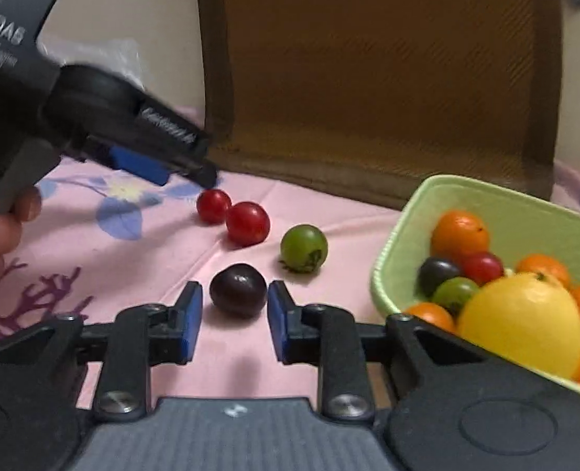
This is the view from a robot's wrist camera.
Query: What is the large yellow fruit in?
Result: The large yellow fruit is in the light green container.
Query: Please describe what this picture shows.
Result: A black gripper is around a dark round fruit on a pink patterned cloth, with red and green round fruits behind it, a green container of colourful fruits to the right, and part of another black device held by a hand at the left.
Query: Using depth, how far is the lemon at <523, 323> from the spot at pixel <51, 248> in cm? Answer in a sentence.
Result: I get 27.8 centimetres.
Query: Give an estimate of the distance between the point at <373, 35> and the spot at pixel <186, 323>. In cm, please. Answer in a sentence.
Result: I get 33.3 centimetres.
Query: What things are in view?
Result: Gripper, round fruits, green container, patterned cloth, brown panel, hand, black device
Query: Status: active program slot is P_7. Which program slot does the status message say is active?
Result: The active program slot is P_7.
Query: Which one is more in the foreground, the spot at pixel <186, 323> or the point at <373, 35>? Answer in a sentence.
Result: That's the spot at pixel <186, 323>.
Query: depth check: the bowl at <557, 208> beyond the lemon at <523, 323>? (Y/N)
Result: Y.
